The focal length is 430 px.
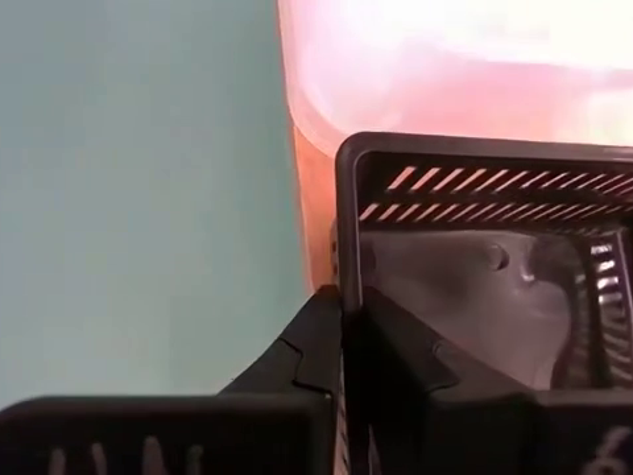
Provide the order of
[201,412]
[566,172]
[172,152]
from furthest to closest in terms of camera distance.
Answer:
[172,152]
[566,172]
[201,412]

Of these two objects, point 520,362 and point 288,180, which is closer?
point 520,362

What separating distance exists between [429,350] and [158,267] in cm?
23.2

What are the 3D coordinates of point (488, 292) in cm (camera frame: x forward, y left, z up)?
(17.5, -7.0, -2.2)

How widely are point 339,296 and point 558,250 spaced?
0.443 feet

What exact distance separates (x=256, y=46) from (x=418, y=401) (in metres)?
0.304

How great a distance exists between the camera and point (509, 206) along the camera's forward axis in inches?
6.11

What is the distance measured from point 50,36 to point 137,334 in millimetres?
202

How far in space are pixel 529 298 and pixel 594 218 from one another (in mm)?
43

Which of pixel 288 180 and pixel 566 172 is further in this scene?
pixel 288 180

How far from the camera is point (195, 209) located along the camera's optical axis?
28.3 cm

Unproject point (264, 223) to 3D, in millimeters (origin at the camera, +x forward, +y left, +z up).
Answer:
(293, 35, 9)

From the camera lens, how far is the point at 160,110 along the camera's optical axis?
288mm

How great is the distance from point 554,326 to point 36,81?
1.062ft

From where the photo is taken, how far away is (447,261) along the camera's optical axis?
17.3 cm

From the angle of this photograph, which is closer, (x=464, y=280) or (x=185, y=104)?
(x=464, y=280)

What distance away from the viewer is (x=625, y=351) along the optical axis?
0.184m

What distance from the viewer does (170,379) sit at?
0.865 ft

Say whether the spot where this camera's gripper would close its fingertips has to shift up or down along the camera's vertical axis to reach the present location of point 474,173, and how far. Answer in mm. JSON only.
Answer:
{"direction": "up", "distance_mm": 37}

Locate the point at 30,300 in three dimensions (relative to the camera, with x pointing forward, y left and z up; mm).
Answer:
(252, 168, -37)

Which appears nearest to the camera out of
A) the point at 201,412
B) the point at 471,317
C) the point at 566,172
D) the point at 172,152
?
the point at 201,412

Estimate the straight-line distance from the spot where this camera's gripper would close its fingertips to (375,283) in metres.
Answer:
0.055

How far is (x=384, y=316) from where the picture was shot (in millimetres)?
87

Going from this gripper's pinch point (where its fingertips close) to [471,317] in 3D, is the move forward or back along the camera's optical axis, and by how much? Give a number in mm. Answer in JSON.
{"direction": "forward", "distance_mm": 62}

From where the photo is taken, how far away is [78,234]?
264 millimetres

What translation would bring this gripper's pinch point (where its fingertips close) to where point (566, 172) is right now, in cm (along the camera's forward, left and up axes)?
(2.1, -6.6, 3.8)

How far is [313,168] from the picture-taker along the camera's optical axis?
0.513 ft
